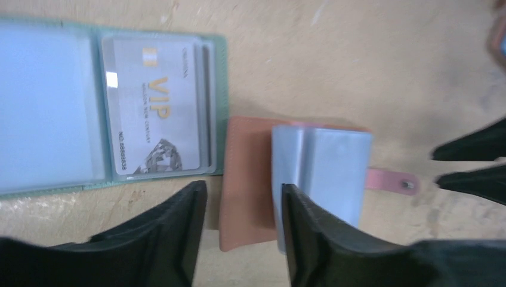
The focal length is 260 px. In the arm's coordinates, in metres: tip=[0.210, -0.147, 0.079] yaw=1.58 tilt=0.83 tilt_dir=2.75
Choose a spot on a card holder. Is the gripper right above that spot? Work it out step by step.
Card holder: pixel (114, 95)
Going straight down, the gripper lands at: (218, 171)
Offset right in the image ≈ -0.068 m
Offset up in the image ≈ 0.054 m
Image right, in the arm's axes = (cos(yaw), sin(yaw)) = (cos(1.58), sin(1.58)) = (-0.009, 1.000)
Image up, in the arm's axes = (-sin(yaw), cos(yaw)) = (-1.000, -0.009)
Move = offset right × image right + offset up × image up = -0.068 × (-0.009, 1.000) + 0.054 × (-1.000, -0.009) = (-0.053, -0.068) m
Target = tip + move = (0.210, -0.147) + (-0.053, -0.068) = (0.157, -0.215) m
Distance to move = √((-0.053)² + (-0.068)²) = 0.086 m
Lined up (within 0.02 m)? 0.086 ≥ 0.02, so no
